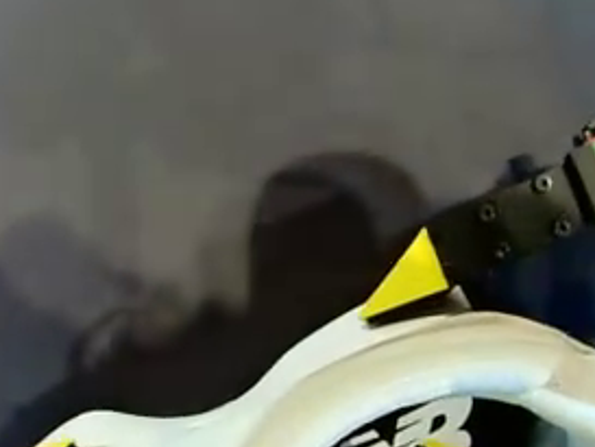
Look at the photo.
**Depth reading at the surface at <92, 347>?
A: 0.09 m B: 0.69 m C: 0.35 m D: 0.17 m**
D

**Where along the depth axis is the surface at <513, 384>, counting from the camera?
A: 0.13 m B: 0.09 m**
B

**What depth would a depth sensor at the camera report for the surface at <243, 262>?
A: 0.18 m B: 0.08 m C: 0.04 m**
A

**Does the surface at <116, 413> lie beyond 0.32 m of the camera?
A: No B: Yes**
A

